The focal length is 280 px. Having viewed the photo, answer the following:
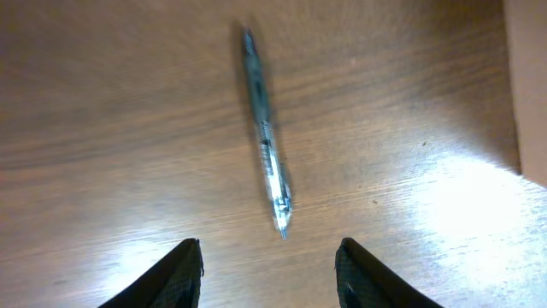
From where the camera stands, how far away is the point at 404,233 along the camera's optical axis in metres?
0.214

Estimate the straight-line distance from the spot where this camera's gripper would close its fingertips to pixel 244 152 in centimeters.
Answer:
10.6

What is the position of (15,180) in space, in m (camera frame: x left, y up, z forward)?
(0.183, -0.018, 0.195)

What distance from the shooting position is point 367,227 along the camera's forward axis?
0.212m

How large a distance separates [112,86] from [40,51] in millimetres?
46

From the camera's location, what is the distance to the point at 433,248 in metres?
0.219

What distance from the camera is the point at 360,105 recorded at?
0.185 meters

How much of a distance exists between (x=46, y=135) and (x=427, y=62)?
0.258 m

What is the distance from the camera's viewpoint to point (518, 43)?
17.5 cm

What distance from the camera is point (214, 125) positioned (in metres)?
0.187

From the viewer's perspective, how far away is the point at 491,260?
8.83 inches

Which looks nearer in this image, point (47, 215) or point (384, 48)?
point (384, 48)

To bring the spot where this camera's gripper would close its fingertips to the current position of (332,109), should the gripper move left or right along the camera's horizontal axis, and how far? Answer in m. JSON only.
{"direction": "right", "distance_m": 0.040}

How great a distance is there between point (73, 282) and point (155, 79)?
17.9 centimetres

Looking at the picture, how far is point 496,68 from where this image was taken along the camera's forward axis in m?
0.180

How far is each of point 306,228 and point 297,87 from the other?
0.344ft

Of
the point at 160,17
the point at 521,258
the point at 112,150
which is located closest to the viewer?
the point at 160,17

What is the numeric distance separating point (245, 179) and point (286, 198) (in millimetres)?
33

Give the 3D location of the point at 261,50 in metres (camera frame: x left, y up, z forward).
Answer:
(0.008, 0.065, 0.174)

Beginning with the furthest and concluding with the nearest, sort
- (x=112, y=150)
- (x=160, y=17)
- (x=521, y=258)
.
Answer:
1. (x=521, y=258)
2. (x=112, y=150)
3. (x=160, y=17)

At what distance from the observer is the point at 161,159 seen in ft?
0.634

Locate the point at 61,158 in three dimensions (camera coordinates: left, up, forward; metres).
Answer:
(0.148, -0.003, 0.191)

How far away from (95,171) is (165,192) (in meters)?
0.051

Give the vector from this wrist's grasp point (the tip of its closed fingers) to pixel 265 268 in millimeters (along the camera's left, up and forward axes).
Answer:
(6, -57, 126)

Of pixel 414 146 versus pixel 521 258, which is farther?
pixel 521 258

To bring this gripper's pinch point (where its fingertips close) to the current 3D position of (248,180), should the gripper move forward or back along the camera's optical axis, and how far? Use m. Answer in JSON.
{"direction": "forward", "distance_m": 0.103}
